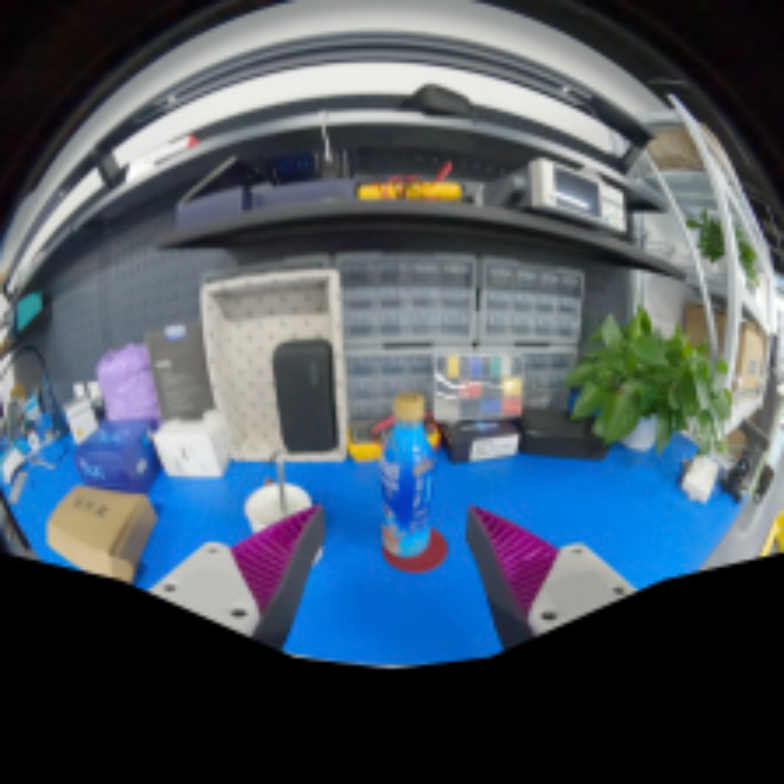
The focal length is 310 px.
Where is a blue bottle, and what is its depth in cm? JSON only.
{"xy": [407, 463], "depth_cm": 30.5}
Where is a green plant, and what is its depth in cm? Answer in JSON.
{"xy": [635, 372], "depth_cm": 50.1}
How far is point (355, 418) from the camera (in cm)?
66.3
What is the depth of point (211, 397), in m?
0.56
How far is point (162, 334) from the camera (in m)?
0.47
